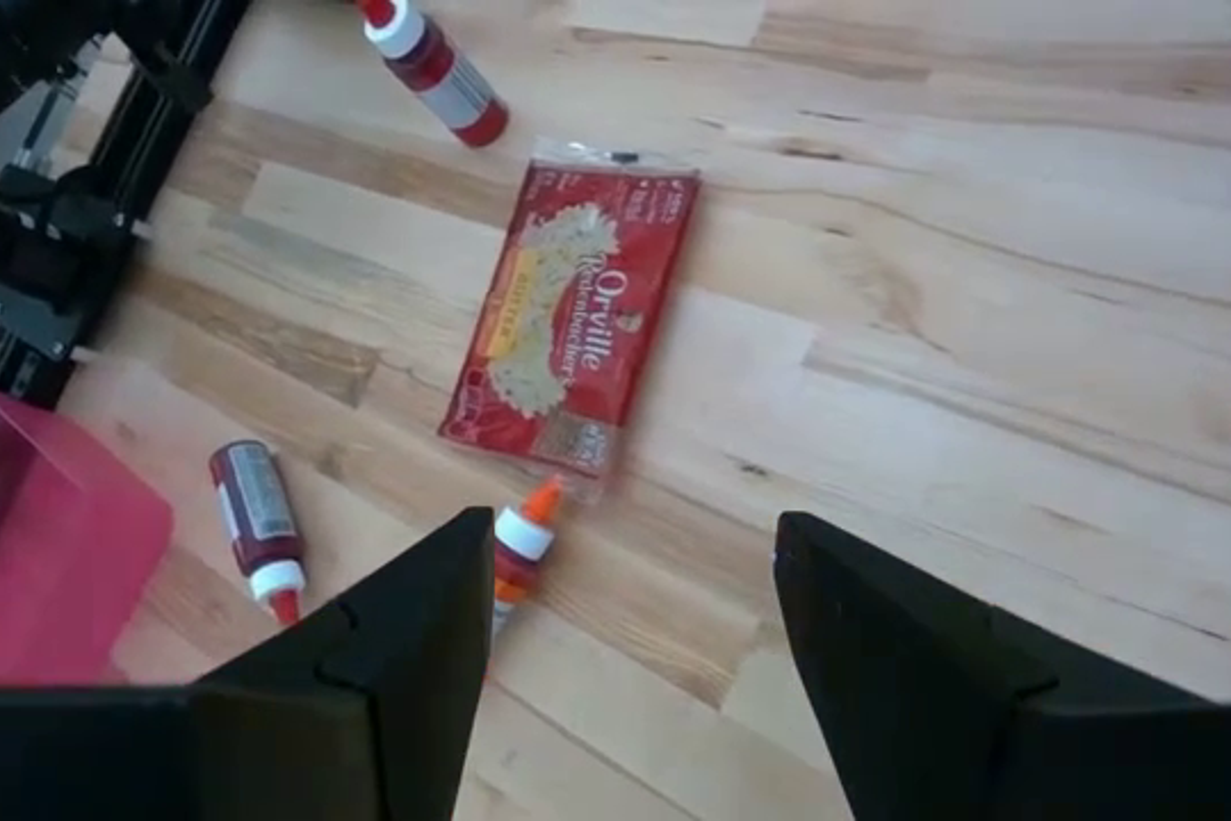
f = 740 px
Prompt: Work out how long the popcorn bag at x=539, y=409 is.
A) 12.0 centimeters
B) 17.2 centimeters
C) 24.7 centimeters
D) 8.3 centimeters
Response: B

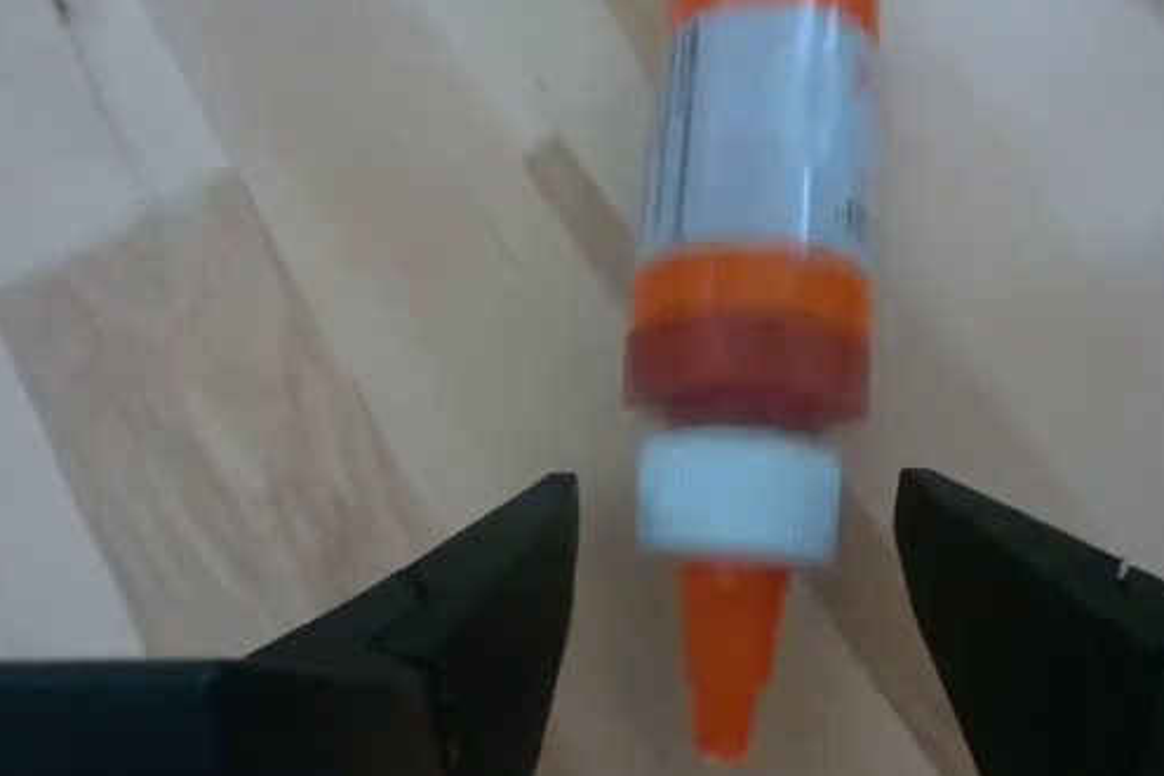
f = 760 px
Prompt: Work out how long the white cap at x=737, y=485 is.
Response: 2.5 centimeters

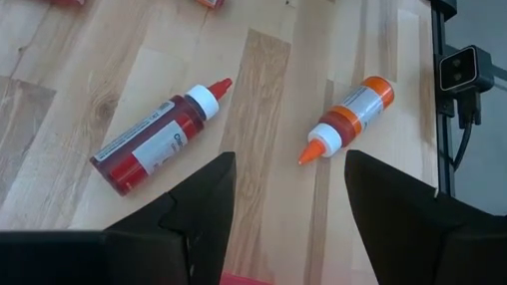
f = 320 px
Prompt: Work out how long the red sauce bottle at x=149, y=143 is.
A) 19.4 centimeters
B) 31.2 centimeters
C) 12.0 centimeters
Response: C

